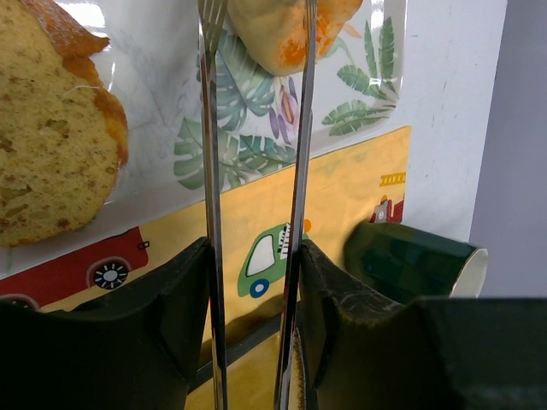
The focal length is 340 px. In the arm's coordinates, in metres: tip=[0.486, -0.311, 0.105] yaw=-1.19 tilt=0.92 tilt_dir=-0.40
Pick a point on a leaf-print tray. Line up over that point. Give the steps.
Leaf-print tray: pixel (147, 66)
Where the gripper would land: (172, 208)
Offset right in the picture ≈ -0.011 m
Offset up in the picture ≈ 0.080 m
Picture right, in the arm's axes = (cos(yaw), sin(yaw)) = (cos(-1.19), sin(-1.19)) = (0.372, -0.928)
Picture up, in the arm's axes = (-sin(yaw), cos(yaw)) = (0.928, 0.372)
Move = offset right * picture right + offset up * picture up = -0.011 * (0.372, -0.928) + 0.080 * (0.928, 0.372) = (0.070, 0.040) m
New position = tip + move = (0.486, -0.311) + (0.070, 0.040) = (0.556, -0.271) m
Length of the move = sqrt(0.070^2 + 0.040^2) = 0.081 m
Already lined up (within 0.02 m)? 0.081 >= 0.02, so no
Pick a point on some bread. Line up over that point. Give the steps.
Bread: pixel (63, 127)
Where the gripper would land: (172, 208)
Offset right in the picture ≈ -0.057 m
Offset up in the picture ≈ 0.052 m
Picture right, in the arm's axes = (cos(yaw), sin(yaw)) = (cos(-1.19), sin(-1.19)) = (0.372, -0.928)
Picture up, in the arm's axes = (-sin(yaw), cos(yaw)) = (0.928, 0.372)
Move = offset right * picture right + offset up * picture up = -0.057 * (0.372, -0.928) + 0.052 * (0.928, 0.372) = (0.027, 0.072) m
New position = tip + move = (0.486, -0.311) + (0.027, 0.072) = (0.513, -0.239) m
Length of the move = sqrt(0.027^2 + 0.072^2) = 0.077 m
Already lined up (within 0.02 m)? 0.077 >= 0.02, so no
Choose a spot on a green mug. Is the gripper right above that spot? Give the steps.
Green mug: pixel (405, 262)
Where the gripper would land: (172, 208)
Offset right in the picture ≈ 0.180 m
Offset up in the picture ≈ -0.071 m
Picture right, in the arm's axes = (cos(yaw), sin(yaw)) = (cos(-1.19), sin(-1.19)) = (0.372, -0.928)
Picture up, in the arm's axes = (-sin(yaw), cos(yaw)) = (0.928, 0.372)
Move = offset right * picture right + offset up * picture up = 0.180 * (0.372, -0.928) + (-0.071) * (0.928, 0.372) = (0.001, -0.193) m
New position = tip + move = (0.486, -0.311) + (0.001, -0.193) = (0.487, -0.504) m
Length of the move = sqrt(0.001^2 + (-0.193)^2) = 0.193 m
Lined up (within 0.02 m)? 0.193 >= 0.02, so no
